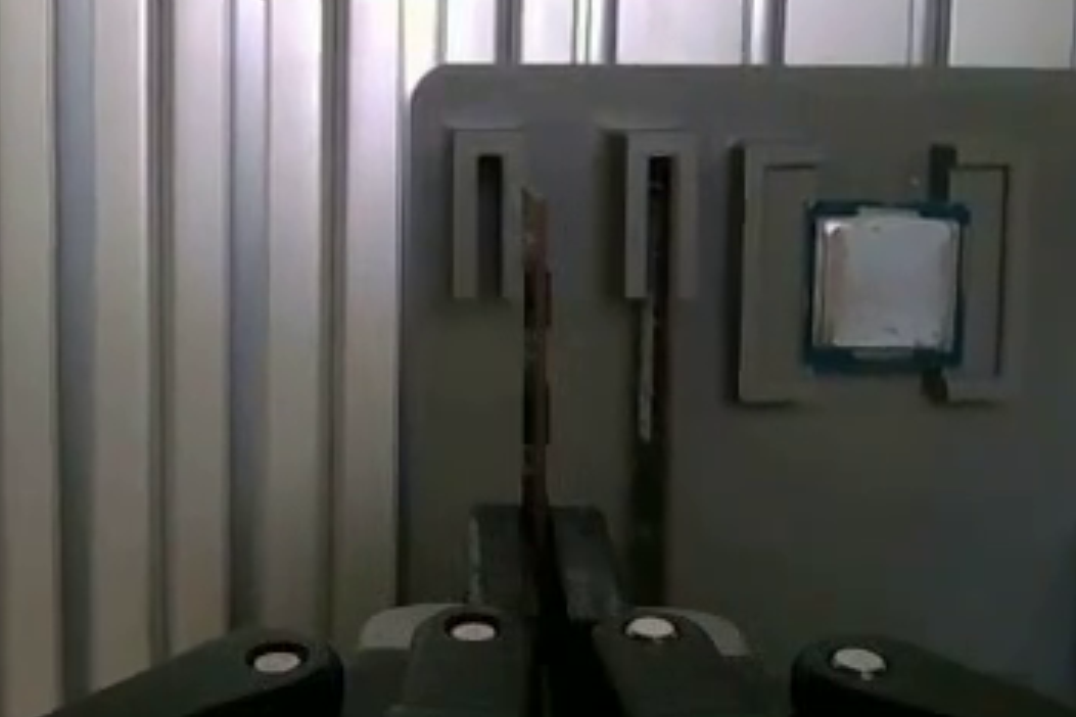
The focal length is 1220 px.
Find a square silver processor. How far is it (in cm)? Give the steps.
Position in the image: (884, 261)
Edge pixels: (813, 281), (957, 281)
Apparent size = 957 - 813 = 144 px
Physical size ≈ 3.2 cm
Depth = focal length * physical size / apparent size = 1220 * 3.2 / 144 = 27.1 cm
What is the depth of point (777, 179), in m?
0.265
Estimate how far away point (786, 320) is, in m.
0.267
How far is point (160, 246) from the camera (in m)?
0.280
